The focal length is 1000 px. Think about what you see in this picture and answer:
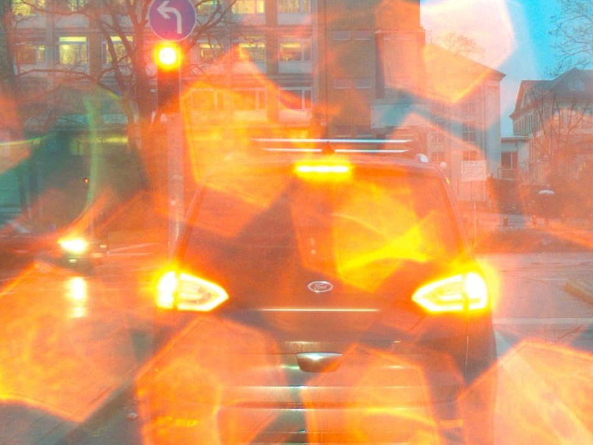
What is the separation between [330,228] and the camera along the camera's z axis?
473cm

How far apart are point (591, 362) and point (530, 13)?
5.74m

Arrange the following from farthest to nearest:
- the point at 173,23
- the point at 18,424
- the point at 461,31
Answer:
1. the point at 461,31
2. the point at 173,23
3. the point at 18,424

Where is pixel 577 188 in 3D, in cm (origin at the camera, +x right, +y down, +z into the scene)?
(354, -41, 1231)

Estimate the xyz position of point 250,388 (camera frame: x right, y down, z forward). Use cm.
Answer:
(-21, 74, 470)

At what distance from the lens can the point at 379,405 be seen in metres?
4.65

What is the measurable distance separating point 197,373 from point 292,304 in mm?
532

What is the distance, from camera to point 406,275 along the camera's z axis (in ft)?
15.5

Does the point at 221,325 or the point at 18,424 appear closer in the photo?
the point at 221,325

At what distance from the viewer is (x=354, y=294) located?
4.73m

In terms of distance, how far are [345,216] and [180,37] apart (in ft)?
27.5

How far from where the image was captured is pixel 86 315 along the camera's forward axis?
1272cm

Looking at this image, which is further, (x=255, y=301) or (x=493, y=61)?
(x=493, y=61)

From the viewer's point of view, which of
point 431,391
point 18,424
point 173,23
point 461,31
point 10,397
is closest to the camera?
point 431,391

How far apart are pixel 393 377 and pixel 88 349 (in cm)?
531

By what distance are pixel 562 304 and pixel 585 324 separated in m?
0.38

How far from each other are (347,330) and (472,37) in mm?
11550

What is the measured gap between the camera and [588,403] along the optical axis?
479 inches

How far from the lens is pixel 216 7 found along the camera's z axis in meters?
12.8

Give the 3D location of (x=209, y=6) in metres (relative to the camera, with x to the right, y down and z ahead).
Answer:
(-1.10, -2.60, 12.73)

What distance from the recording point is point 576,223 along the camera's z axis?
1238 centimetres

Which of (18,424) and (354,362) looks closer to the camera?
(354,362)

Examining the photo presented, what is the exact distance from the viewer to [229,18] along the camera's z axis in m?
12.7
